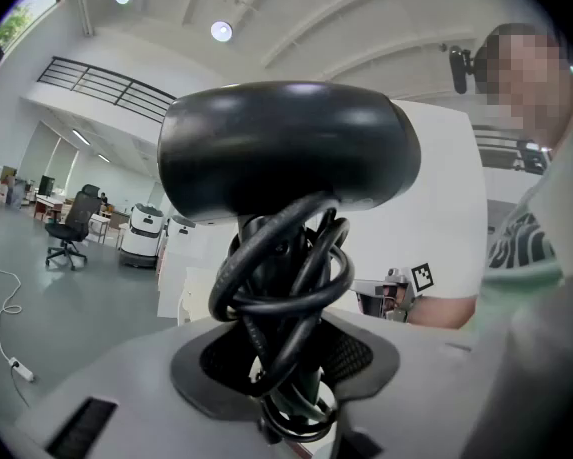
camera distance: pixel (257, 162) less than pixel (405, 293)?
Yes
Depth to pixel (171, 223), please. Measure in centimetres.
Around 228.7 cm
Pixel (308, 284) or pixel (170, 221): which one is farther away from the camera?
Pixel (170, 221)
Find the depth of pixel (261, 154). Measure in centimetres.
Around 6.6 cm
What distance separates pixel (333, 146) from the camera (centimetres)?
Around 6.6 cm
